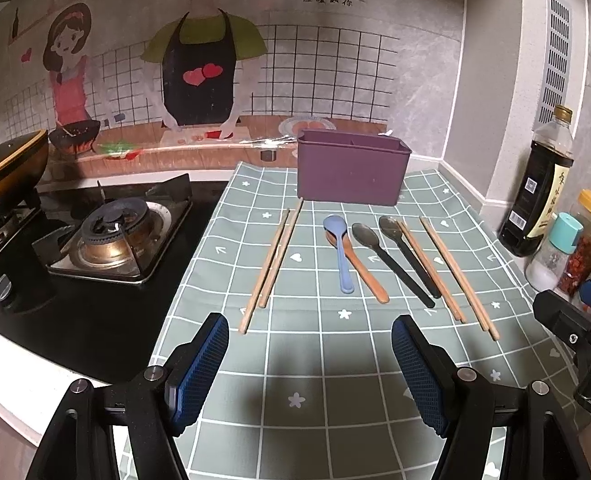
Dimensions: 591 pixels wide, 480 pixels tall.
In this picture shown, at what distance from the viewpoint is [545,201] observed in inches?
11.62

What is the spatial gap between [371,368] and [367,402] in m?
0.035

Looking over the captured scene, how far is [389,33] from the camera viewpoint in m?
0.410

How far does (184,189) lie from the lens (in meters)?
0.426

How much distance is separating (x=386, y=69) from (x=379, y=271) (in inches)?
15.97

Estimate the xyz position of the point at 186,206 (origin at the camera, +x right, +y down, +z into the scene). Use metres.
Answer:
(-0.174, -0.054, 0.417)

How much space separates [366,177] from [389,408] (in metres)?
0.350

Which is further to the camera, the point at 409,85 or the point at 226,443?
the point at 409,85

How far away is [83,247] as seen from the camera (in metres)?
0.331

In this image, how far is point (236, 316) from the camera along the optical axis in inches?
10.53

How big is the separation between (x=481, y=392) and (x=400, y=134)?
576 millimetres

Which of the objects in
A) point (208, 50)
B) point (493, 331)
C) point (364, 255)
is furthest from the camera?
point (208, 50)

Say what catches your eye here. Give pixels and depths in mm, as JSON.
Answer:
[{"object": "blue spoon", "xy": [340, 249], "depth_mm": 355}, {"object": "purple utensil holder", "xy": [352, 173], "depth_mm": 438}, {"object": "green checked cloth", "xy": [308, 367], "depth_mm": 225}, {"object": "gas hob", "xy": [113, 236], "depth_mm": 315}, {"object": "wooden spoon", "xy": [370, 282], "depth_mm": 307}]

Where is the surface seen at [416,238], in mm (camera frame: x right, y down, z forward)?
(182, -3, 394)

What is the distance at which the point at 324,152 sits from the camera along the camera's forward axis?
417 millimetres

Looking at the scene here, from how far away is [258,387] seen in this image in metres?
0.207

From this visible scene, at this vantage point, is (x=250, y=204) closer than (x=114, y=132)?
Yes

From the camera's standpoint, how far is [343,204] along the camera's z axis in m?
0.469
